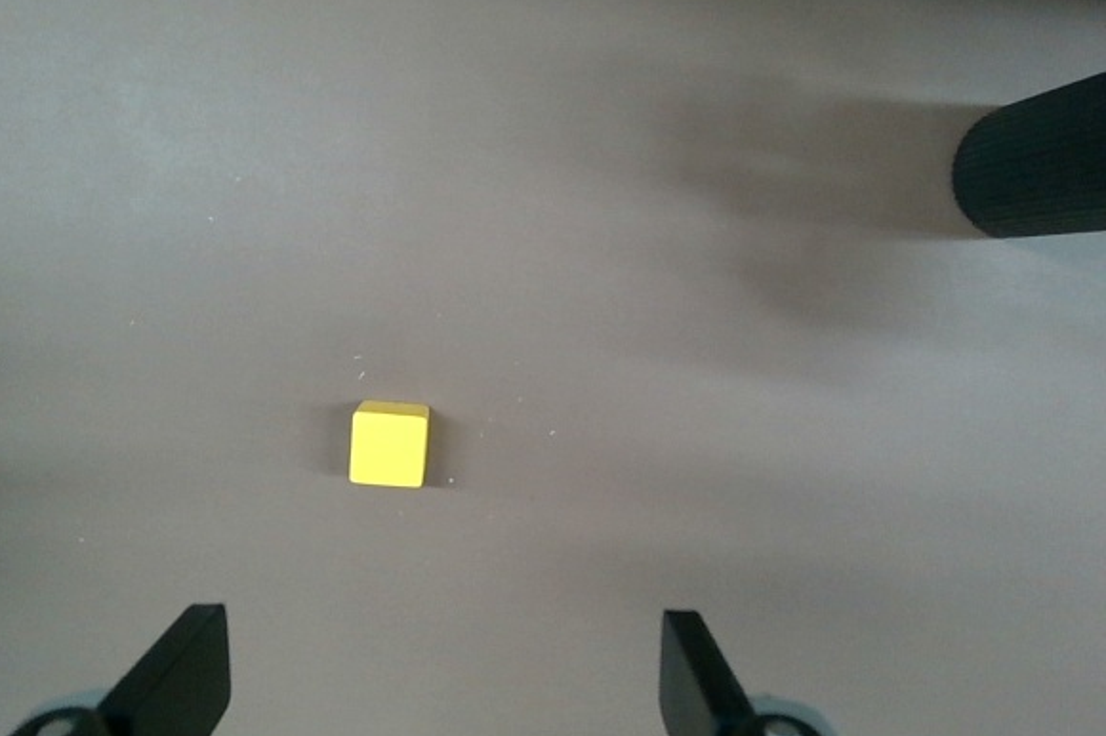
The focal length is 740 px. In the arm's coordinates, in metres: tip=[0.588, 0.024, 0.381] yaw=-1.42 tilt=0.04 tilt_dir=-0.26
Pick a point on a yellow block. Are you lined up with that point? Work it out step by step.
Yellow block: at (388, 428)
Going straight down, the gripper lands at: (473, 398)
Error right in the image: about -0.056 m
Error up in the image: about -0.012 m
Image right, in the arm's axes = (cos(yaw), sin(yaw)) = (cos(-1.42), sin(-1.42)) = (0.150, -0.989)
Image up, in the arm's axes = (-sin(yaw), cos(yaw)) = (0.989, 0.150)
Move = error right * image right + error up * image up = -0.056 * (0.150, -0.989) + (-0.012) * (0.989, 0.150) = (-0.020, 0.054) m
Target = tip + move = (0.588, 0.024) + (-0.020, 0.054) = (0.568, 0.078) m
Length of the move = sqrt((-0.020)^2 + 0.054^2) = 0.058 m
Lined up (within 0.02 m)? 0.058 >= 0.02, so no
